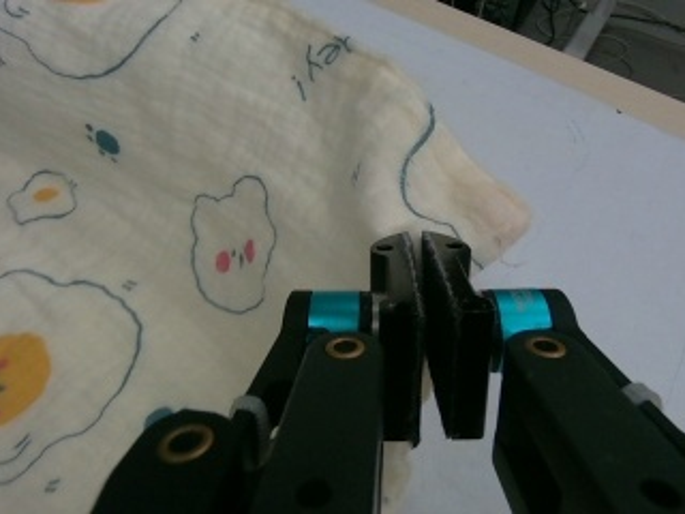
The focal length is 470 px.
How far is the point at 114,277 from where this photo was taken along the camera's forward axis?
0.621ft

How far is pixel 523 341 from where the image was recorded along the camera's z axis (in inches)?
2.69

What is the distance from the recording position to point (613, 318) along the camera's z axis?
0.600ft

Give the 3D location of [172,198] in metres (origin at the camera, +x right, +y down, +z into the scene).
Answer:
(-0.067, -0.023, 0.188)

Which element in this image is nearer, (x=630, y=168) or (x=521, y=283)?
(x=521, y=283)

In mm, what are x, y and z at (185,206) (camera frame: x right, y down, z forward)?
(-61, -20, 186)

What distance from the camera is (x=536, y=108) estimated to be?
0.858 feet

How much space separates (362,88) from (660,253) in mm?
161

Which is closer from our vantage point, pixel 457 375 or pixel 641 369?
pixel 457 375

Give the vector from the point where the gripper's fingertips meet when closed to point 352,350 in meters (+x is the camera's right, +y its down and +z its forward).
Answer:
(-0.014, 0.007, -0.043)

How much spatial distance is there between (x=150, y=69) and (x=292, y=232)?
8.0 cm

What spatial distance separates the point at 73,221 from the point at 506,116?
8.74 inches

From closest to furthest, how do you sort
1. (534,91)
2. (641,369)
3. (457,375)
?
(457,375) < (641,369) < (534,91)

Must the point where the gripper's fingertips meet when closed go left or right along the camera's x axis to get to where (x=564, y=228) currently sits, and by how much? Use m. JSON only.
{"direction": "right", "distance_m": 0.088}

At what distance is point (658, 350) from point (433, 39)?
0.228 m

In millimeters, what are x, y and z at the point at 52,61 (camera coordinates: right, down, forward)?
(-109, -74, 181)

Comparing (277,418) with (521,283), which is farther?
(521,283)

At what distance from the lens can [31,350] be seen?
172 mm

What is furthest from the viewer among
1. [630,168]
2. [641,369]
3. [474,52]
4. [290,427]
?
[474,52]

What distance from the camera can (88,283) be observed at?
0.618 feet

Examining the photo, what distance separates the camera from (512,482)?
70mm

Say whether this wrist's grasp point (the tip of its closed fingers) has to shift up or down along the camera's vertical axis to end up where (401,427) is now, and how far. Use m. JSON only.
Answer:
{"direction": "down", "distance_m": 0.024}

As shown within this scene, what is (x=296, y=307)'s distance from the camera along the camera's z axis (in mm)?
83

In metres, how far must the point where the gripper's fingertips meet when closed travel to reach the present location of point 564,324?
0.042

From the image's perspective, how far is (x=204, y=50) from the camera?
16.5 centimetres

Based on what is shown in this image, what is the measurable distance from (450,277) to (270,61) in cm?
11.6

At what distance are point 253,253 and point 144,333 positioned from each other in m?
0.051
